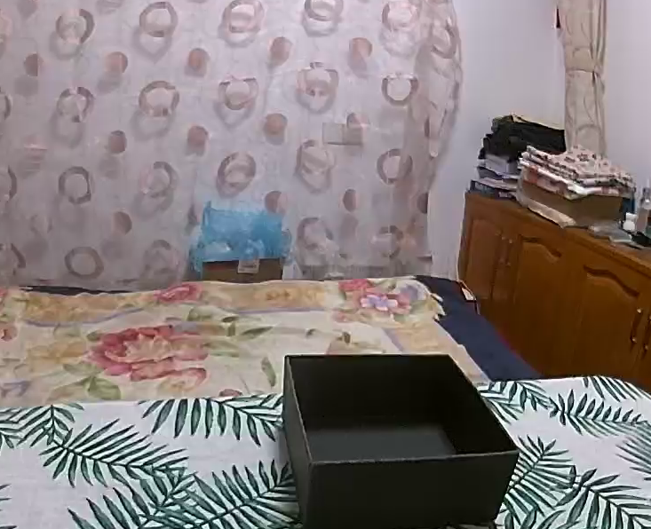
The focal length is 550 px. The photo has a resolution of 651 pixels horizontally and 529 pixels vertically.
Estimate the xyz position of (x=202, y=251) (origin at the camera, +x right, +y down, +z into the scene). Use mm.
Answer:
(-474, -58, 2108)

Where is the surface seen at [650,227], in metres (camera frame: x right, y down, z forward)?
(1.144, -0.196, 1.702)

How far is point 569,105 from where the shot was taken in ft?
6.746

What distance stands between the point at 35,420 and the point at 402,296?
1.262 m

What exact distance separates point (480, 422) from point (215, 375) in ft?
2.596

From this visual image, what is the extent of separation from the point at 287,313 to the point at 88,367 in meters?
0.532

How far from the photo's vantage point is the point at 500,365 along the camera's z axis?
3.977 ft

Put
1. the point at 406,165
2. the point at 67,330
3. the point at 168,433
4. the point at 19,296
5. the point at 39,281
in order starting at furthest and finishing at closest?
the point at 406,165
the point at 39,281
the point at 19,296
the point at 67,330
the point at 168,433

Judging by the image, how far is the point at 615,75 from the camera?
1.947 meters

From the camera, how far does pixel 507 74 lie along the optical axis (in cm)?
226.7

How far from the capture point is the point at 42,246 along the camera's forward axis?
198.7cm

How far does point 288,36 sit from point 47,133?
3.258ft

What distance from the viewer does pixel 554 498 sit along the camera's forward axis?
1.108 ft

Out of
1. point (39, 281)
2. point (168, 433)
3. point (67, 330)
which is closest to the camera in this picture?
point (168, 433)

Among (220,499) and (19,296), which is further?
(19,296)

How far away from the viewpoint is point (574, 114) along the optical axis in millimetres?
2049

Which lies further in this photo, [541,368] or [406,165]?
[406,165]

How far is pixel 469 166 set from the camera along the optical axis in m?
2.378

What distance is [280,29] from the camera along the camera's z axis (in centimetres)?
203.7

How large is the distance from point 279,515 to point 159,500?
7.7 centimetres

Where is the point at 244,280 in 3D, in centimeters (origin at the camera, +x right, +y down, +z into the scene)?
(-29.7, 5.8, 201.0)

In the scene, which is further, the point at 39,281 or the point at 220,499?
the point at 39,281

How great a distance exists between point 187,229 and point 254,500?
192.5 cm
